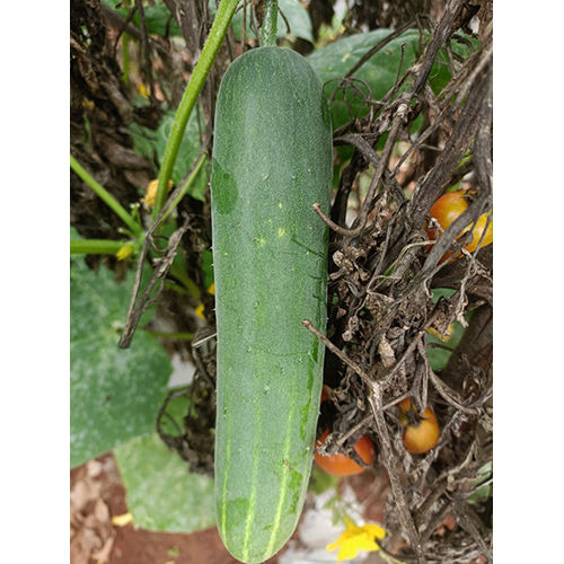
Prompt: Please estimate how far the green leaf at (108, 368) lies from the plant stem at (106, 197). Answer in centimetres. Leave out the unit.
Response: 10.3

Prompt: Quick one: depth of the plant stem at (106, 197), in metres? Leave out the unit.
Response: 0.514

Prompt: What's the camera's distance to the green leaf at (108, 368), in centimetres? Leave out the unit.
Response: 52.6

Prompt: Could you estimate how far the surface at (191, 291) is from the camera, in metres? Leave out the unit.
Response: 0.530

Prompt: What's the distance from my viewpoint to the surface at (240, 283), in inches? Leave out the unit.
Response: 15.3

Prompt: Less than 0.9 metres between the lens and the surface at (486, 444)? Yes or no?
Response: yes

